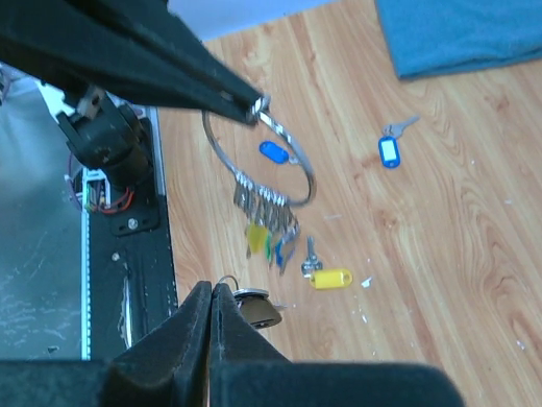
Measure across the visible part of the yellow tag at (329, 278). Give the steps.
Physical size ≈ 4.8 cm
Edge pixels: (310, 280), (351, 277)
Size in the image = sqrt((351 - 310)^2 + (280 - 277)^2) = 41 px
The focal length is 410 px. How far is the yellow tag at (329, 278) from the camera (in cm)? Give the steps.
Distance from the camera = focal length * physical size / size in the image = 410 * 4.8 / 41 = 48.0 cm
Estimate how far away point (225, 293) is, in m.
0.131
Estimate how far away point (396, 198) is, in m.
0.502
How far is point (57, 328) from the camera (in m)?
0.529
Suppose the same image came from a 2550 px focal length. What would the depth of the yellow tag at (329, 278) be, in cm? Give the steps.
Distance from the camera = focal length * physical size / size in the image = 2550 * 4.8 / 41 = 298.5 cm
